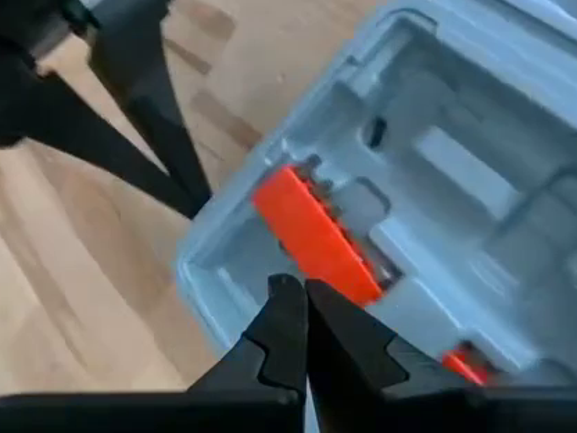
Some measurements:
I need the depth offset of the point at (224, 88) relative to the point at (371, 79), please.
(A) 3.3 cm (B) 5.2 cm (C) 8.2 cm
B
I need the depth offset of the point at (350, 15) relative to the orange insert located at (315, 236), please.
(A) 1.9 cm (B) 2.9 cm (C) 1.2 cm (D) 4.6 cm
B
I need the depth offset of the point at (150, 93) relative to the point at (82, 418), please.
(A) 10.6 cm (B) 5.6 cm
A
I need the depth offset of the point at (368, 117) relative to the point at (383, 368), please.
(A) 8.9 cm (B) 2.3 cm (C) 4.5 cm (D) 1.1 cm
A
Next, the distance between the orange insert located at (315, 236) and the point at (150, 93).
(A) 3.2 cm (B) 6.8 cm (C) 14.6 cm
B
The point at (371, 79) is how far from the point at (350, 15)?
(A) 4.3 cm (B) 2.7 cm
A
